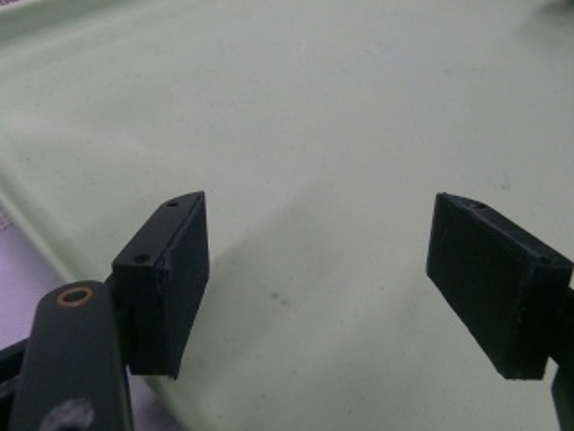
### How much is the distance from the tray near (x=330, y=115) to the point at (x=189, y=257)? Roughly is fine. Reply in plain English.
About 4 inches apart.

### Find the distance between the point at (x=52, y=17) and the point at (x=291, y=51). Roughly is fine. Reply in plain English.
Just about 4 inches.

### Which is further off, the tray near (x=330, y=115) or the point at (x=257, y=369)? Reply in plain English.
The tray near (x=330, y=115), I'd say.

